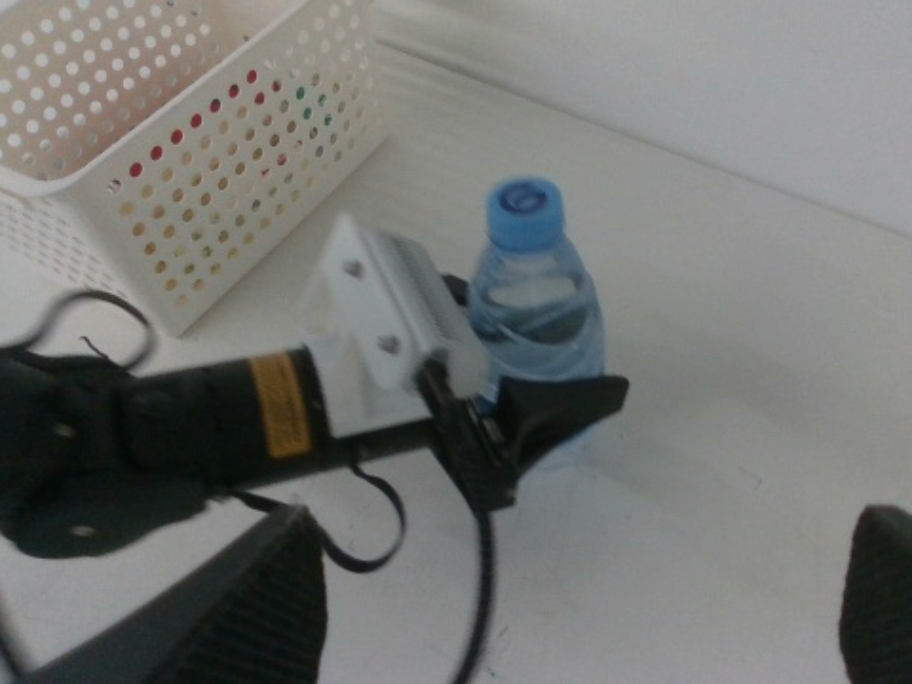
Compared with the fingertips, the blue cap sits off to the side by 1 cm left.
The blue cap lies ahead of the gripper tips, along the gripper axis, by 25 cm.
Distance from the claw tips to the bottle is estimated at 26 cm.
